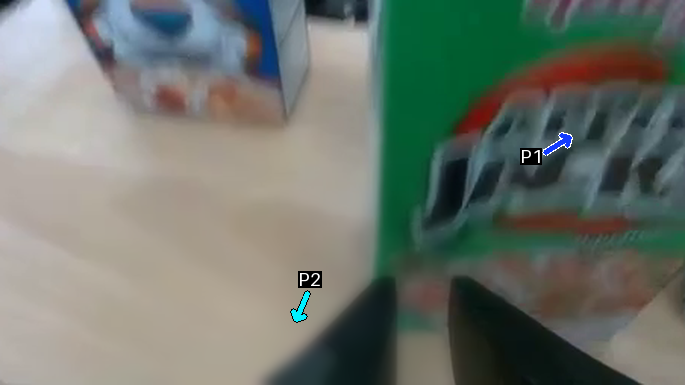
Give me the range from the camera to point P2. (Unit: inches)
about 6 inches
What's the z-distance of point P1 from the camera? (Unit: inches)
about 3 inches
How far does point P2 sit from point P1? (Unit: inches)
about 4 inches
